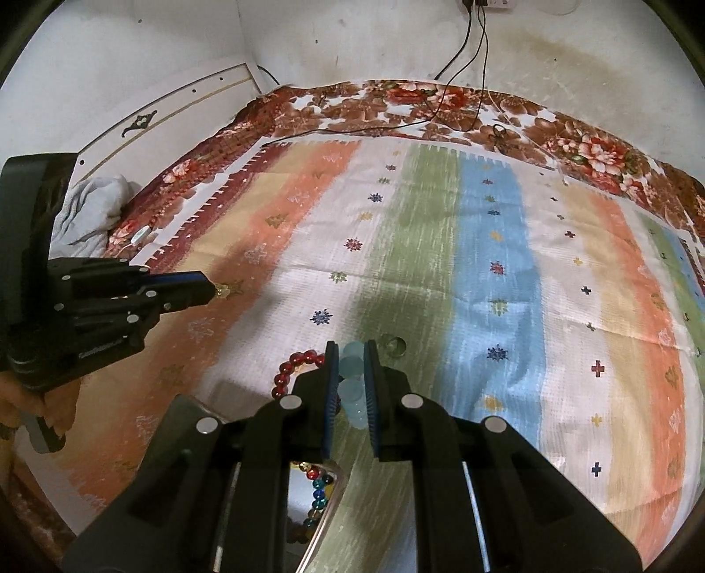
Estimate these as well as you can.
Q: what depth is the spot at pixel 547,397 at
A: about 19.6 cm
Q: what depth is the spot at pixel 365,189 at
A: about 43.8 cm
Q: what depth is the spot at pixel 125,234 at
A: about 44.0 cm
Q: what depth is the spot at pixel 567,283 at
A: about 27.3 cm
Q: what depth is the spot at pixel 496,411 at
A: about 19.4 cm
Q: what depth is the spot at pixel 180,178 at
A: about 57.2 cm
